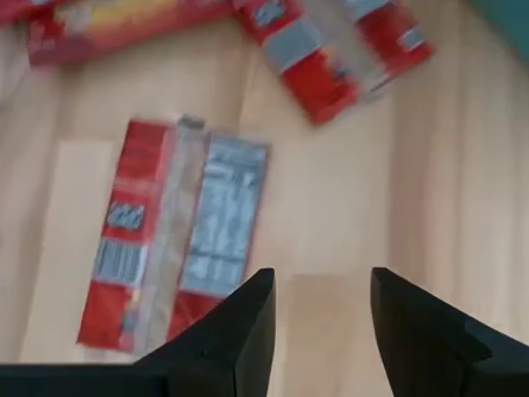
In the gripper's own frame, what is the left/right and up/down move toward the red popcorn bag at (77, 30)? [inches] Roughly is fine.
Shift 6 inches left and 3 inches up.
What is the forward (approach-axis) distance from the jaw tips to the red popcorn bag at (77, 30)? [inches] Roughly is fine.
About 8 inches.
